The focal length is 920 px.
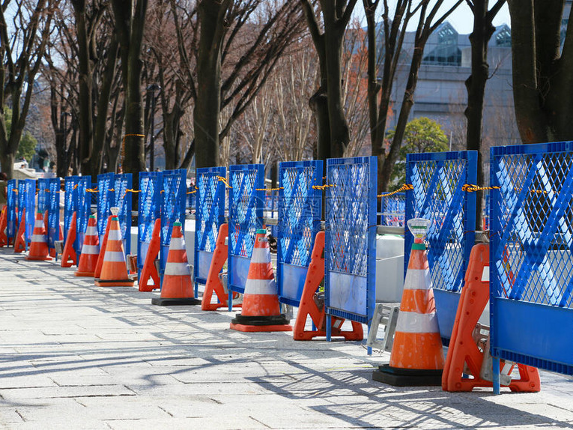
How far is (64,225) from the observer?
63.6 ft

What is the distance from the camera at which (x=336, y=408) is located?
609 cm

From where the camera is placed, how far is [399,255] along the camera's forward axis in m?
14.2

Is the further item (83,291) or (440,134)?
(440,134)

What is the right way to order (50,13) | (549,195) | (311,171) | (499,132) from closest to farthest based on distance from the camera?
(549,195) < (311,171) < (50,13) < (499,132)

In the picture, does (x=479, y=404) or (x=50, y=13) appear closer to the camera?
(x=479, y=404)

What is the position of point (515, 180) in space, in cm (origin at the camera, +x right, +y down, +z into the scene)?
(159, -24, 638)

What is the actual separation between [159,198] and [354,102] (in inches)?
795

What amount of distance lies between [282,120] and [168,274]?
84.1ft

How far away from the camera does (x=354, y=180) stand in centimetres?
852

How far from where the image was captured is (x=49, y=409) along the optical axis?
5812mm

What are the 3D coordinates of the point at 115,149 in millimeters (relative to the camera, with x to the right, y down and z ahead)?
(-7827, -3004, 42079)

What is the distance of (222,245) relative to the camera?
11.4m

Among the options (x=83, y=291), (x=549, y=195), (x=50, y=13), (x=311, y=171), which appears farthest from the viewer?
(x=50, y=13)

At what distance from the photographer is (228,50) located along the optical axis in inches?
1042

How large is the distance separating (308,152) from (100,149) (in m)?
30.7

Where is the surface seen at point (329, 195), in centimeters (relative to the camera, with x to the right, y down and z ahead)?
(43, -19, 909)

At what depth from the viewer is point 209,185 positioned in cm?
1225

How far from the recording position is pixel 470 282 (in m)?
6.66

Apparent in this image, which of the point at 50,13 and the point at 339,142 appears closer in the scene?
the point at 339,142

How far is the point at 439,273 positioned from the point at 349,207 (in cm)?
152

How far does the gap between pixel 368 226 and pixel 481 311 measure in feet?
5.80

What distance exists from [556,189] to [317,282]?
3600 mm
